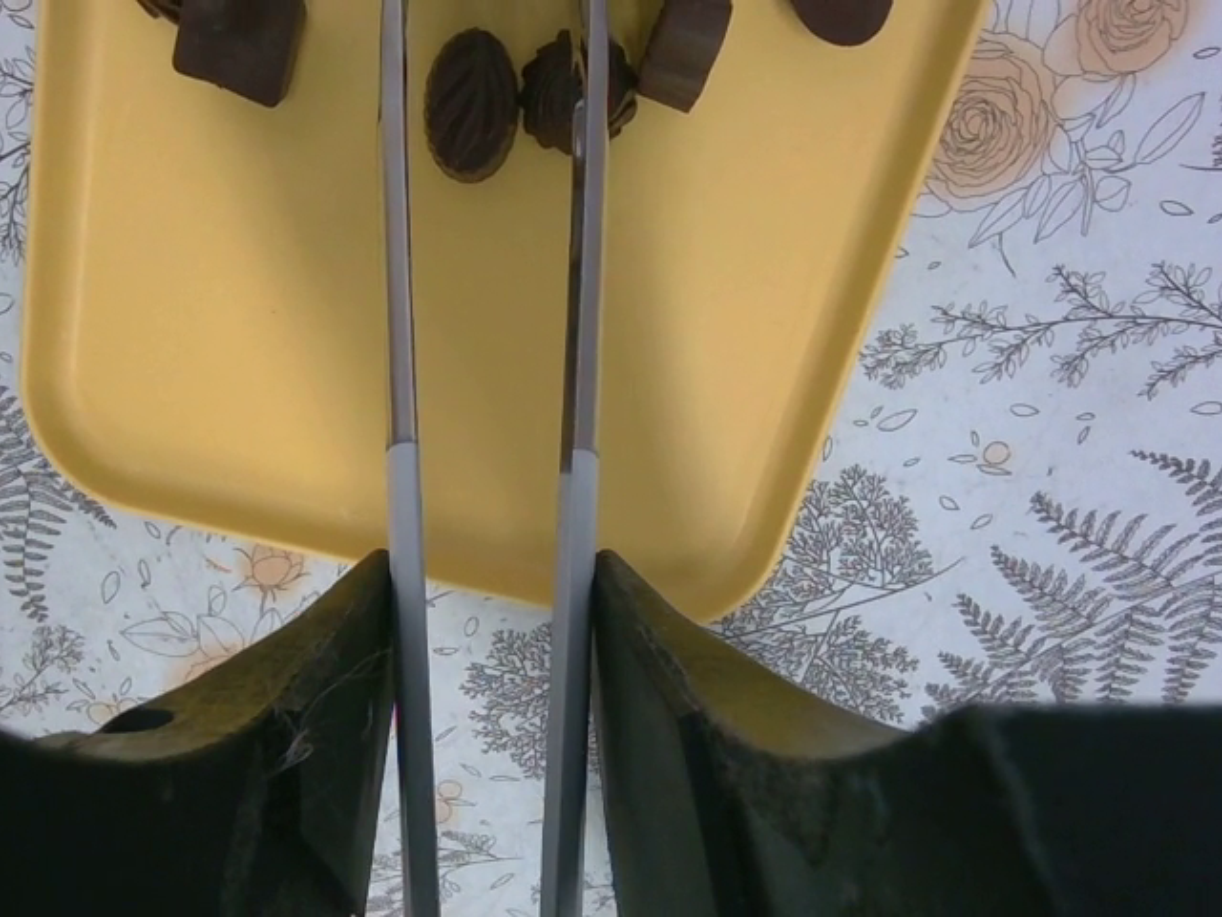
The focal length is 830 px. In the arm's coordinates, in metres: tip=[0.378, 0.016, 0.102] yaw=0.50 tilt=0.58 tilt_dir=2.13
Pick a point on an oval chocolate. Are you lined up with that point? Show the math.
Oval chocolate: at (470, 100)
Where the gripper would land: (507, 434)
Error right in the picture ≈ -0.008 m
Error up in the picture ≈ 0.088 m
Picture right, in the arm's axes = (cos(yaw), sin(yaw)) = (cos(0.50), sin(0.50)) = (0.878, 0.479)
Picture up, in the arm's axes = (-sin(yaw), cos(yaw)) = (-0.479, 0.878)
Move = error right × picture right + error up × picture up = -0.008 × (0.878, 0.479) + 0.088 × (-0.479, 0.878) = (-0.049, 0.073) m
New position = tip + move = (0.378, 0.016) + (-0.049, 0.073) = (0.329, 0.089) m
Length of the move = √((-0.049)² + 0.073²) = 0.088 m
Lined up (within 0.02 m)? 0.088 ≥ 0.02, so no
